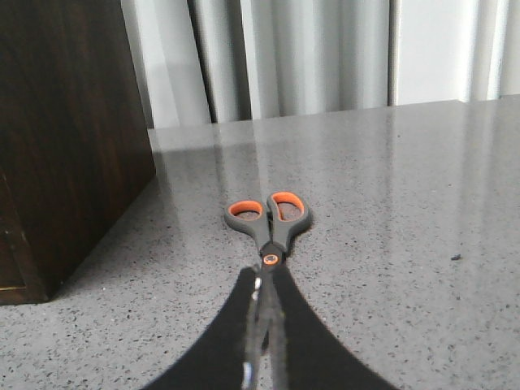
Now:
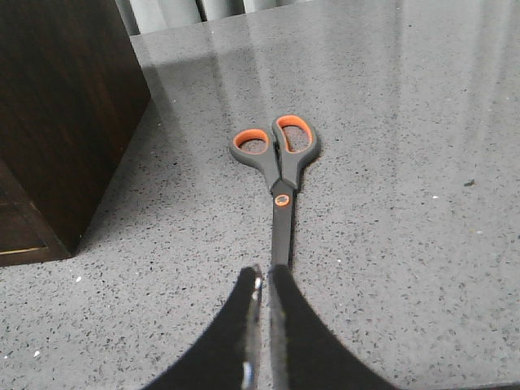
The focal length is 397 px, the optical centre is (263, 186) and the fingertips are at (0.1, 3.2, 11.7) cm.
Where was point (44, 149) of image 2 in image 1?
[47, 187]
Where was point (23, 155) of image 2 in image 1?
[27, 186]
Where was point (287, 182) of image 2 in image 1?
[277, 245]
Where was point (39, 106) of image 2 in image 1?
[52, 149]
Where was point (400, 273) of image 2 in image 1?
[386, 333]
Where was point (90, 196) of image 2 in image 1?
[80, 243]
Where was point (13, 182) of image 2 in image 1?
[11, 207]
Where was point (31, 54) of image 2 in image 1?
[55, 104]
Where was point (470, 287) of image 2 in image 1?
[459, 349]
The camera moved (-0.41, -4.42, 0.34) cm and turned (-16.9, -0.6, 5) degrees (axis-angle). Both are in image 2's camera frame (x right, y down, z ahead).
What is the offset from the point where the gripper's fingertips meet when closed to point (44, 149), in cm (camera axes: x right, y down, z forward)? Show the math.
Match in image 1: (47, 187)
Lens distortion: small
Corrected for the turn = (47, 187) rotated by (16.9, 0.6, -5) degrees = (40, 87)
Disparity in y = 87 - 149 = -62 px
Pixels from centre = 87 - 186 = -99 px
Depth = (focal length × move down - pixels from centre × move ahead) / disparity = (397 × (-4.42) - (-99) × 0.34) / (-62) = (-1754.74 - (-33.66)) / (-62) = -1721.08 / (-62) = 27.8 cm
Right of the camera ≈ -15.2 cm
Down from the camera ≈ -2.6 cm
Offset = (right, down, depth) - fingertips = (-15.2, -2.6, 27.8) - (0.1, 3.2, 11.7) = (-15.3, -5.8, 16.1) cm
Between the fingers? no
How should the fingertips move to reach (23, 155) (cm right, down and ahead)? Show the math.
Match in image 1: (27, 186)
Lens distortion: small
Corrected for the turn = (27, 186) rotated by (16.9, 0.6, -5) degrees = (20, 88)
Disparity in y = 88 - 155 = -67 px
Pixels from centre = 88 - 186 = -98 px
Depth = (focal length × move down - pixels from centre × move ahead) / disparity = (397 × (-4.42) - (-98) × 0.34) / (-67) = (-1754.74 - (-33.32)) / (-67) = -1721.42 / (-67) = 25.7 cm
Right of the camera ≈ -15.3 cm
Down from the camera ≈ -2.0 cm
Offset = (right, down, depth) - fingertips = (-15.3, -2.0, 25.7) - (0.1, 3.2, 11.7) = (-15.4, -5.2, 14.0) cm
Between the fingers? no
